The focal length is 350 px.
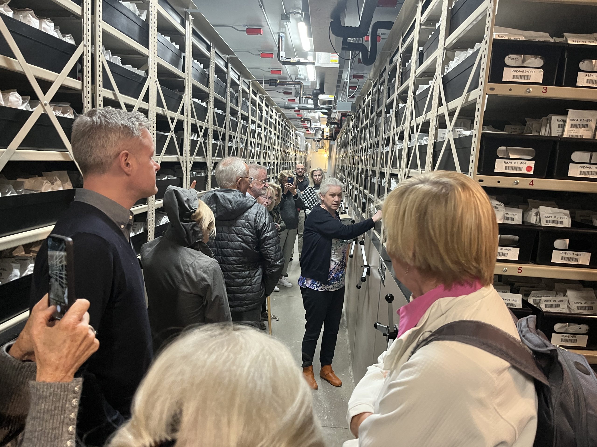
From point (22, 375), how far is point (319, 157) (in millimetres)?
31653

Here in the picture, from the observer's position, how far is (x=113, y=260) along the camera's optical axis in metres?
1.28

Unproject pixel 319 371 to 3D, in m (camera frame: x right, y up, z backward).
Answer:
(0.22, -1.57, -3.71)

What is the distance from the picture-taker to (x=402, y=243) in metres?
0.97

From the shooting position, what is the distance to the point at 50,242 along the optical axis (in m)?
0.86

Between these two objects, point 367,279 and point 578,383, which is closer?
point 578,383

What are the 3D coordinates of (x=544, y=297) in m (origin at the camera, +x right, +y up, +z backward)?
(1.16, -0.35, -1.66)

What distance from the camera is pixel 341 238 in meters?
3.12

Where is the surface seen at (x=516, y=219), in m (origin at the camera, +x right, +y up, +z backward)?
(0.98, 0.02, -1.58)

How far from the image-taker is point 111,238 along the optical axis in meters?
1.30

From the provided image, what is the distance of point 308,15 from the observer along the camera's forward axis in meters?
5.17

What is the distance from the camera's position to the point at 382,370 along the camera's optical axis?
123 cm

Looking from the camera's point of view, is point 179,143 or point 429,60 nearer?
point 429,60

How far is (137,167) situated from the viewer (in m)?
1.49

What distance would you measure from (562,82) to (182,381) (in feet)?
5.64

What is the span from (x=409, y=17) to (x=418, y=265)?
8.67 ft

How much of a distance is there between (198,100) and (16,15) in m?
2.40

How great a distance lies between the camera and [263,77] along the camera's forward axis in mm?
9344

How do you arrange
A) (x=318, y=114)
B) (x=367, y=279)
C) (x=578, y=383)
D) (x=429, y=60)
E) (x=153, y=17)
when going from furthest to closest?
(x=318, y=114)
(x=367, y=279)
(x=153, y=17)
(x=429, y=60)
(x=578, y=383)

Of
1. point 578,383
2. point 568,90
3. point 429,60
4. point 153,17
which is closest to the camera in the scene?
point 578,383

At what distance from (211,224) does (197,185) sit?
2058 millimetres

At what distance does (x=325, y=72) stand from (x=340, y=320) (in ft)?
14.8

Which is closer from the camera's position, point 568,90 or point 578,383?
point 578,383
